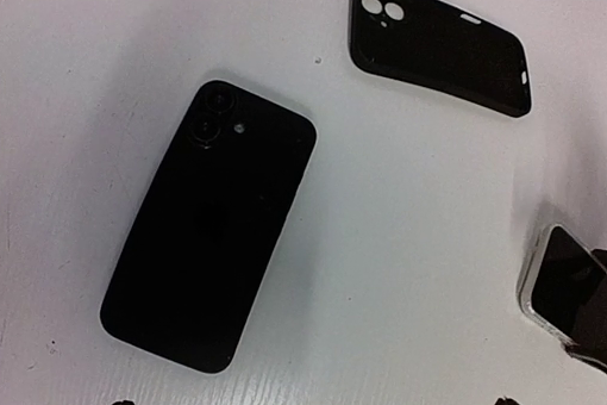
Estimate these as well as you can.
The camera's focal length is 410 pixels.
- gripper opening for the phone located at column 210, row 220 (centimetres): 7.2
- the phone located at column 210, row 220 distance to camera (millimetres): 203
